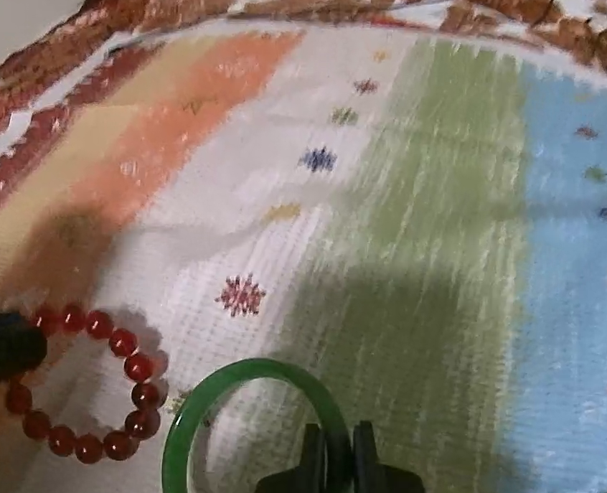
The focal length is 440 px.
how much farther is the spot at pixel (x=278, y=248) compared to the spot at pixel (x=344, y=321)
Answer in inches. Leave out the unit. 1.3
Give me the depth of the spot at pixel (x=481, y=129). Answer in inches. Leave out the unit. 11.9
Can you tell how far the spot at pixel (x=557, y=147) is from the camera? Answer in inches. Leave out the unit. 11.2
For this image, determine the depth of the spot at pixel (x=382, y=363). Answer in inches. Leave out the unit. 7.2
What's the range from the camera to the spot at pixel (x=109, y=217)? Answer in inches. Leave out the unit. 10.6
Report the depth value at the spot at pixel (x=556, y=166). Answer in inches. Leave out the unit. 10.6
